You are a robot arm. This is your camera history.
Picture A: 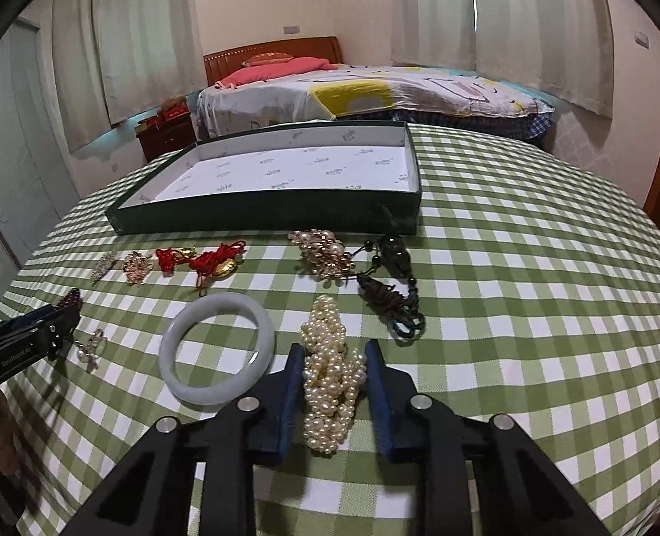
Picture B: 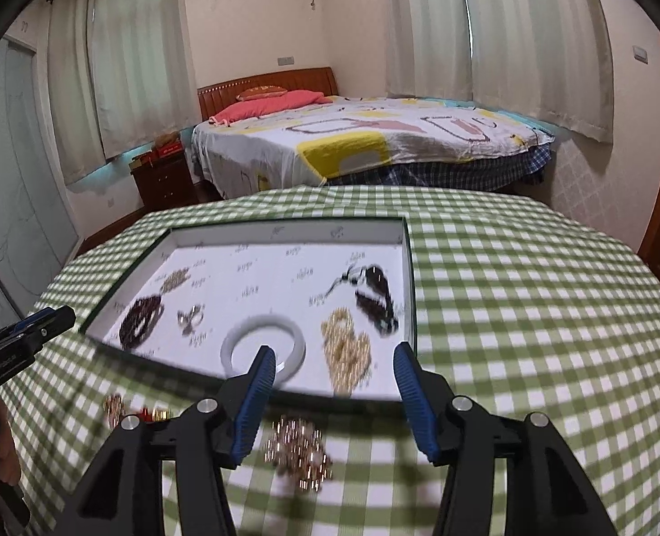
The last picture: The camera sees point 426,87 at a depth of 151.3 cm.
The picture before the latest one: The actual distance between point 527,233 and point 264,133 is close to 35.3 cm.
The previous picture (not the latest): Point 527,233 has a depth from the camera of 18.7 cm.
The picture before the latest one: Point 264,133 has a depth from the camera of 36.0 cm.
